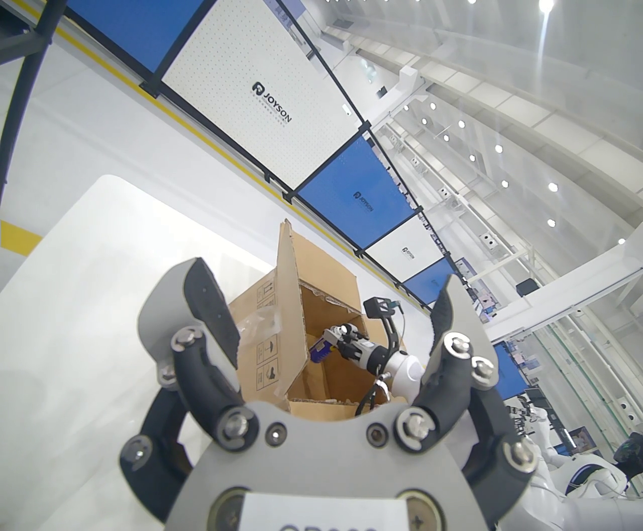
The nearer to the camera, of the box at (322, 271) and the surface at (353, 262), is the box at (322, 271).
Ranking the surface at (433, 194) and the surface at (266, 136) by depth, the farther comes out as the surface at (433, 194).
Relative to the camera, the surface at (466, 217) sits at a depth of 5.9 meters.
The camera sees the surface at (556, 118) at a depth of 4.0 meters.
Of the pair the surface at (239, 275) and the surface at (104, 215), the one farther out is the surface at (239, 275).
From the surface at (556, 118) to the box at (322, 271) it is 6.2 meters.
